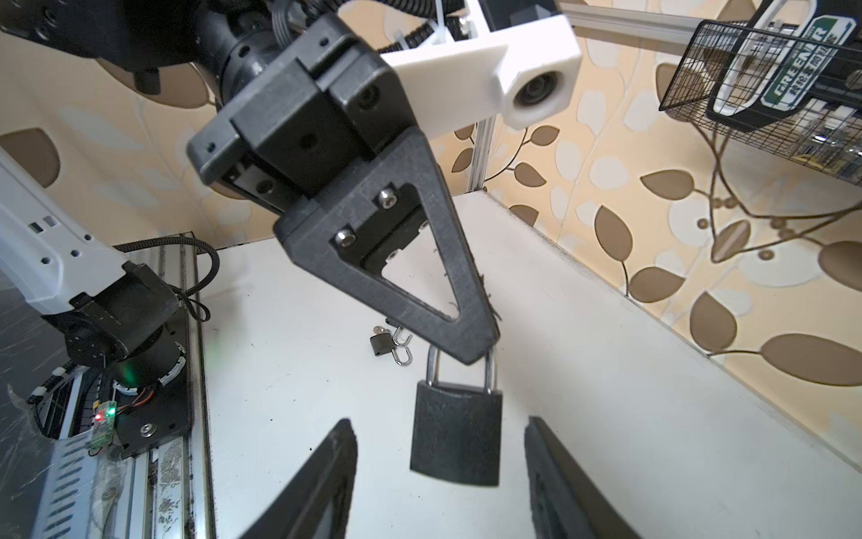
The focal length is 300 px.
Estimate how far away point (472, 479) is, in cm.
10.1
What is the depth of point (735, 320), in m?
0.51
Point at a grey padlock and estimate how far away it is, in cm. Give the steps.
Location: (459, 412)
Endpoints: (414, 412), (501, 418)
Size in pixels = sqrt((501 - 414)^2 + (418 - 412)^2) = 87 px
Real size ≈ 3.0 cm
Distance = focal length * real size / size in pixels = 300 * 3.0 / 87 = 10.3 cm
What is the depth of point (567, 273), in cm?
66.2
